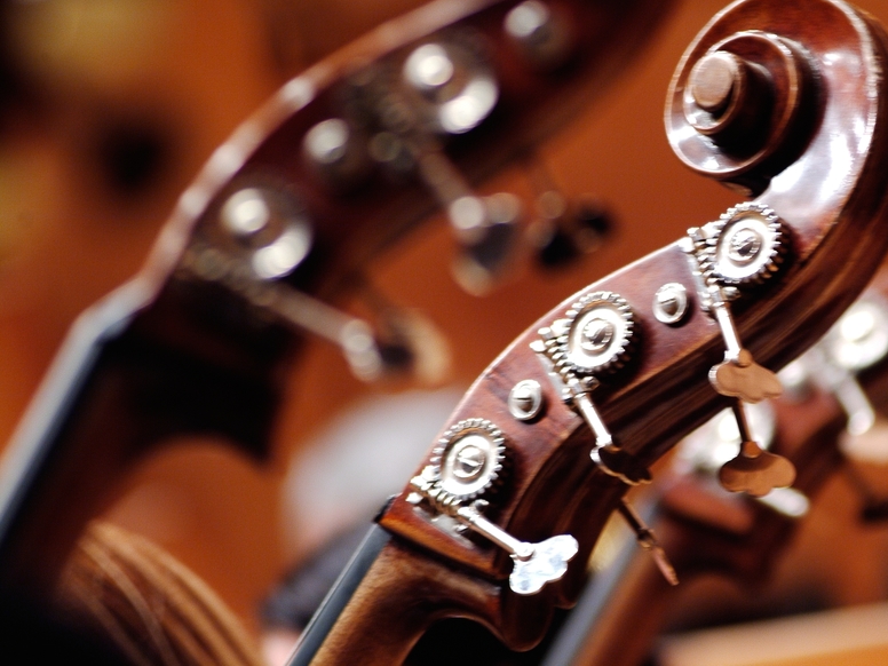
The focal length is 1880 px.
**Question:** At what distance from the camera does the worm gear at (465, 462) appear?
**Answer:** 31.8 inches

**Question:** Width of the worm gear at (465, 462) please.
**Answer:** 1.2 inches

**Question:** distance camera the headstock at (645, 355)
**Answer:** 30.6 inches

